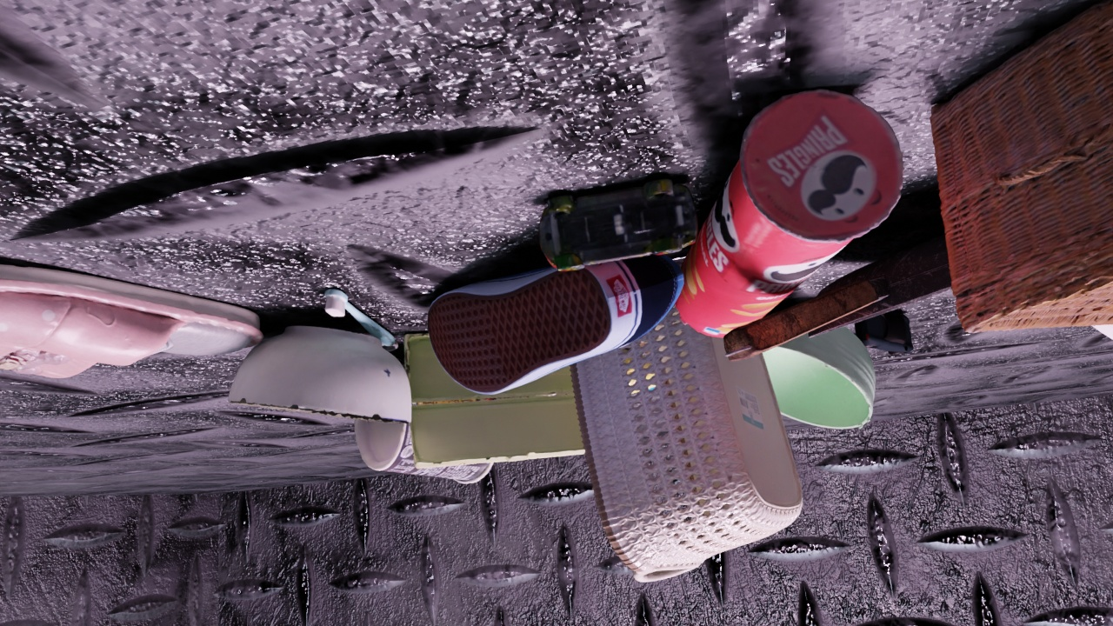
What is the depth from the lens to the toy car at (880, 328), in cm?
84.6
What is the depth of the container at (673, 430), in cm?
71.4
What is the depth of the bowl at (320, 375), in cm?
69.0
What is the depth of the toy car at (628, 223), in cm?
45.7
